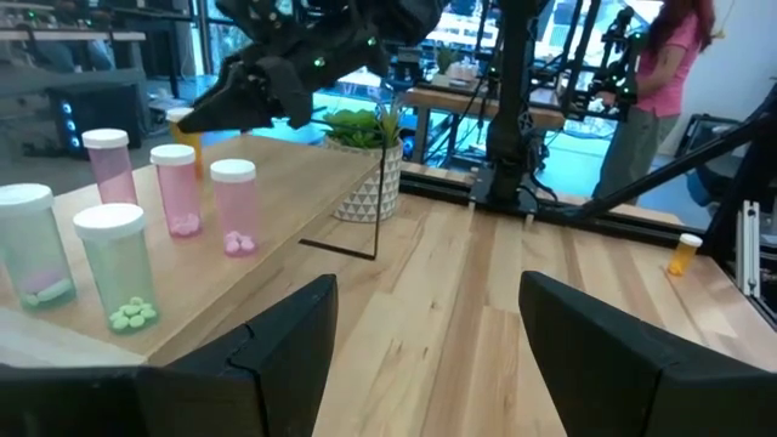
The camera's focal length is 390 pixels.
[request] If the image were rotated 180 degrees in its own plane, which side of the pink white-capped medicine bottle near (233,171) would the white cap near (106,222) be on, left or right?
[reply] right
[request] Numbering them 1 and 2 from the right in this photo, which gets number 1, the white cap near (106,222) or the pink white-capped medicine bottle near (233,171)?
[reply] the pink white-capped medicine bottle
